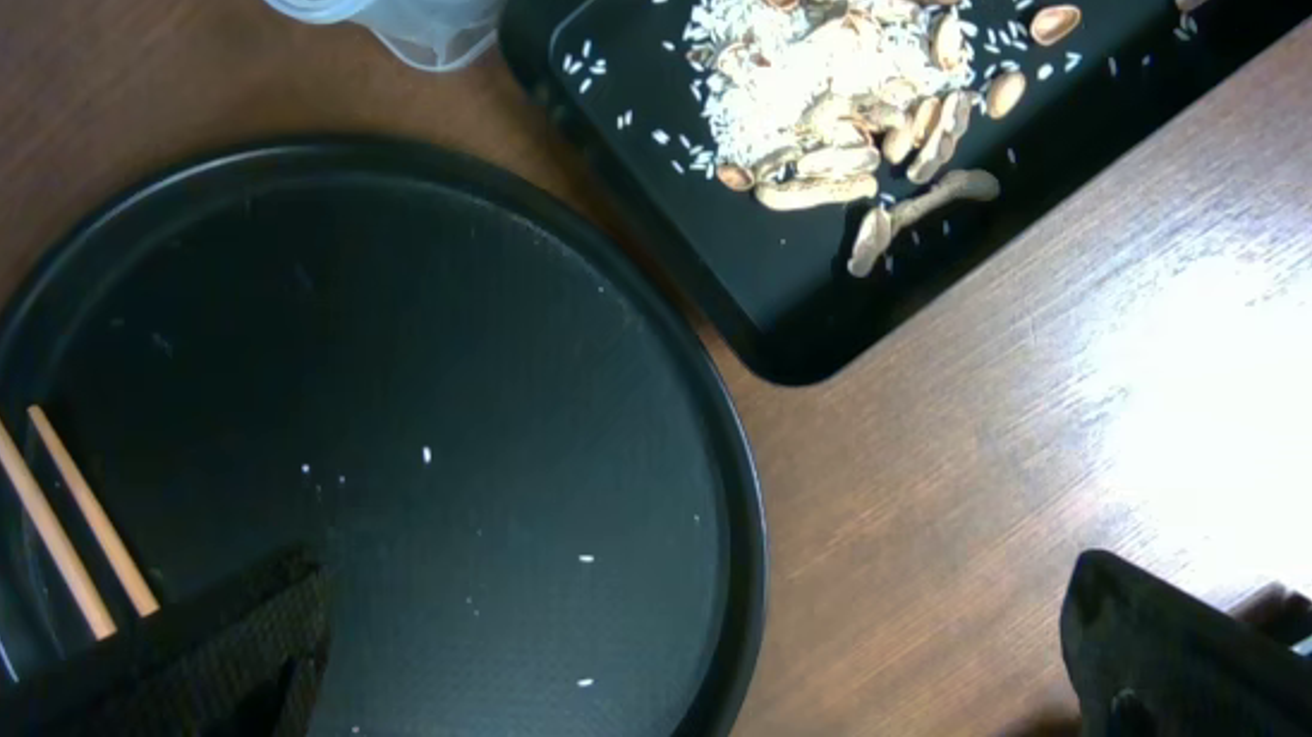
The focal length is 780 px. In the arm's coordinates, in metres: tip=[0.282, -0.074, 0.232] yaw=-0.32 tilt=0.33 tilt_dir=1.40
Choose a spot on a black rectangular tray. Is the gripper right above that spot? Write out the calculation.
Black rectangular tray: pixel (755, 259)
Spot straight below the gripper: (723, 337)
Gap right in the picture ≈ 0.012 m
Gap up in the picture ≈ 0.029 m
Picture right, in the arm's axes = (cos(yaw), sin(yaw)) = (cos(-0.32), sin(-0.32)) = (0.949, -0.315)
Picture up, in the arm's axes = (-sin(yaw), cos(yaw)) = (0.315, 0.949)
Move = gap right × picture right + gap up × picture up = 0.012 × (0.949, -0.315) + 0.029 × (0.315, 0.949) = (0.021, 0.024) m
Goal = tip + move = (0.282, -0.074) + (0.021, 0.024) = (0.303, -0.050) m
Length of the move = √(0.021² + 0.024²) = 0.032 m
Lined up (within 0.02 m)? 0.032 ≥ 0.02, so no
